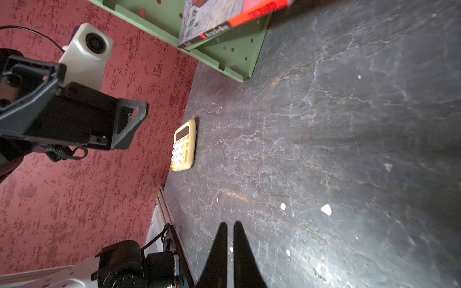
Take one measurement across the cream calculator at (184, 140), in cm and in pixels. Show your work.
Physical span ≈ 12.6 cm
Edge pixels: (181, 170), (186, 122)
Span in pixels = sqrt((186 - 181)^2 + (170 - 122)^2) = 48 px
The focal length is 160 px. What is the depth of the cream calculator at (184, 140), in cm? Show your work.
Distance from the camera = focal length * physical span / span in pixels = 160 * 12.6 / 48 = 42.0 cm
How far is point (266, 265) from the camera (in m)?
0.193
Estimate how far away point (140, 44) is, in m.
0.513
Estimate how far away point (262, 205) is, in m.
0.215
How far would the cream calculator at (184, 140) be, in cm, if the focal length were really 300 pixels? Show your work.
Distance from the camera = focal length * physical span / span in pixels = 300 * 12.6 / 48 = 78.8 cm
